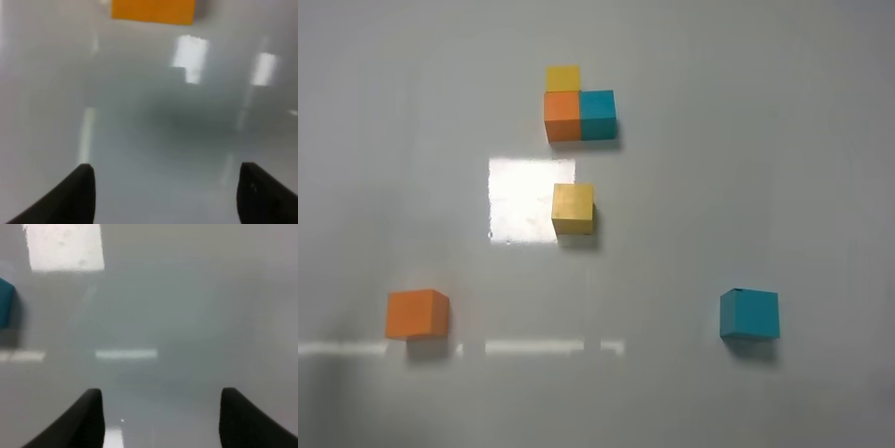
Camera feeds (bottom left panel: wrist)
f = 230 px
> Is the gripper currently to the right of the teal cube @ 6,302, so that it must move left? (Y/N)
Y
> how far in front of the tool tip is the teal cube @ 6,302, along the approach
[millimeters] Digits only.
214
